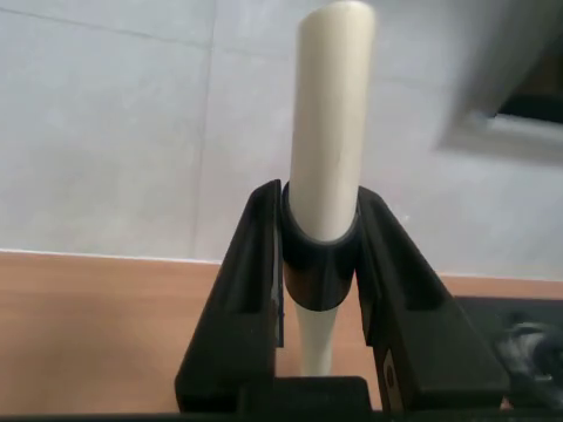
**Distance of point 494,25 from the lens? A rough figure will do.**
60 centimetres.

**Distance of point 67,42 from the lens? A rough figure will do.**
52 centimetres.

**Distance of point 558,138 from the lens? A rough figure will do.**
75 centimetres.

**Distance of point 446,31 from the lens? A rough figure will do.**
59 centimetres.

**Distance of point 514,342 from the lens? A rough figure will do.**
73 centimetres.

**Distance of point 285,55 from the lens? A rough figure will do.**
57 centimetres.

